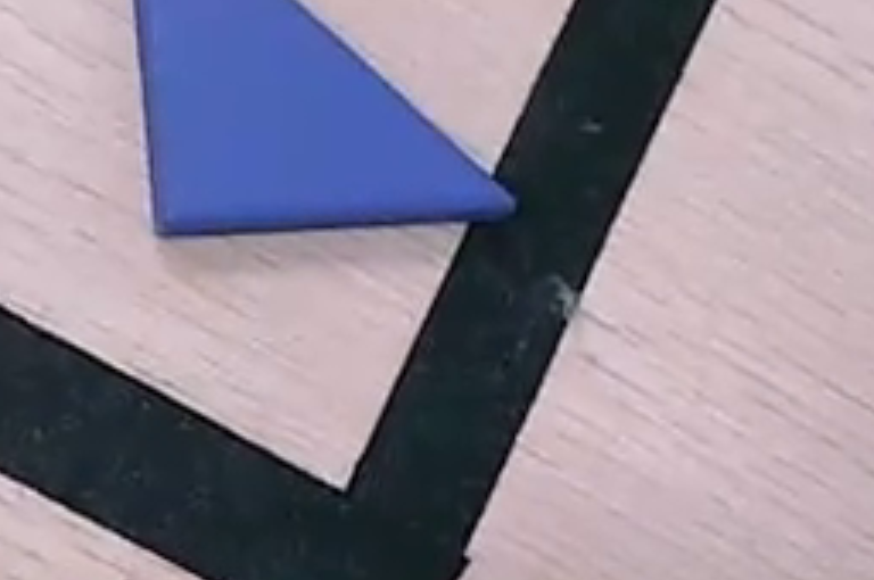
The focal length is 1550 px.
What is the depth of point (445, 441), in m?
0.207
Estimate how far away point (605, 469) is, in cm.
21.2
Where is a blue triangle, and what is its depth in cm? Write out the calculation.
Pixel: (278, 131)
Edge pixels: (155, 218), (327, 28)
Size in the image = √((327 - 155)² + (218 - 28)²) = 256 px
Physical size ≈ 3.3 cm
Depth = focal length · physical size / size in the image = 1550 · 3.3 / 256 = 20.0 cm
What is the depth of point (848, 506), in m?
0.219
